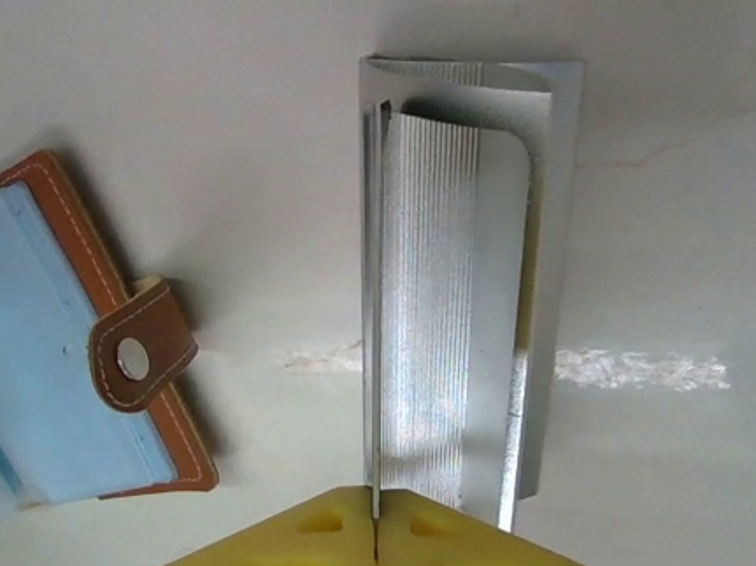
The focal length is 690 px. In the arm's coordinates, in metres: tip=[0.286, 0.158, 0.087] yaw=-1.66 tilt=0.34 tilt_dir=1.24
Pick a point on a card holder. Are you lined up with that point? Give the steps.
Card holder: pixel (6, 330)
Going straight down, the gripper lands at: (471, 336)
Gap right in the picture ≈ -0.139 m
Gap up in the picture ≈ -0.025 m
Picture right, in the arm's axes = (cos(yaw), sin(yaw)) = (cos(-1.66), sin(-1.66)) = (-0.089, -0.996)
Picture up, in the arm's axes = (-sin(yaw), cos(yaw)) = (0.996, -0.089)
Move = gap right · picture right + gap up · picture up = -0.139 · (-0.089, -0.996) + (-0.025) · (0.996, -0.089) = (-0.013, 0.141) m
New position = tip + move = (0.286, 0.158) + (-0.013, 0.141) = (0.273, 0.299) m
Length of the move = √((-0.013)² + 0.141²) = 0.142 m
Lined up (within 0.02 m)? 0.142 ≥ 0.02, so no
